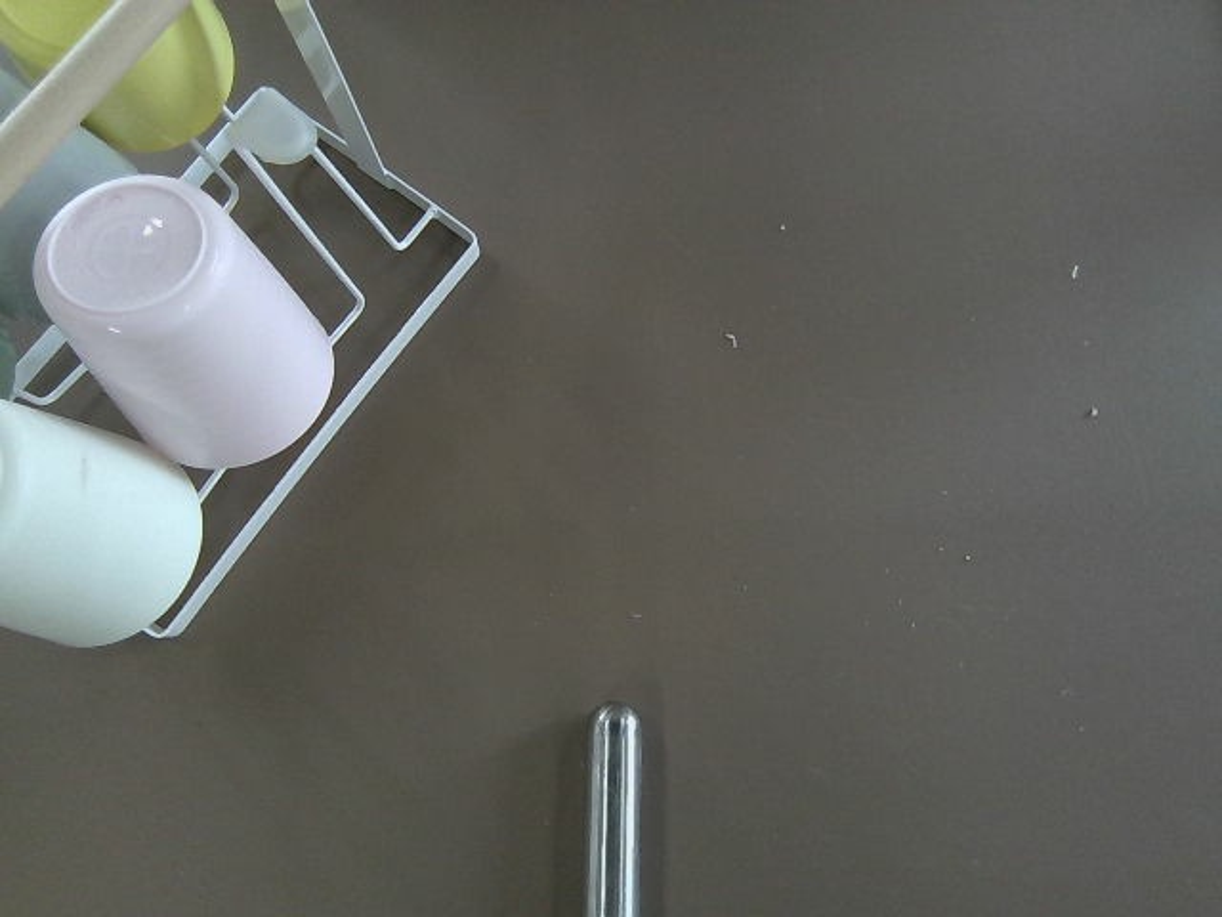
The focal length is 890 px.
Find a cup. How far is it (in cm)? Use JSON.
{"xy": [197, 339], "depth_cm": 26.4}
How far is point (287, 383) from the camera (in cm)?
30.3
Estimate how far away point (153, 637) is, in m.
0.40
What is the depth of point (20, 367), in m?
0.41
